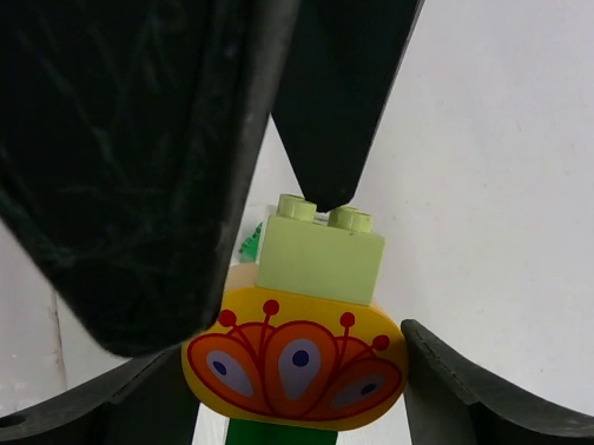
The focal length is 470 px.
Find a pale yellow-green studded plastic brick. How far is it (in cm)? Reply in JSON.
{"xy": [310, 258], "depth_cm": 12.1}
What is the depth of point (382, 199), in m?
0.397
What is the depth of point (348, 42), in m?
0.123
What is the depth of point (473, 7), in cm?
48.0
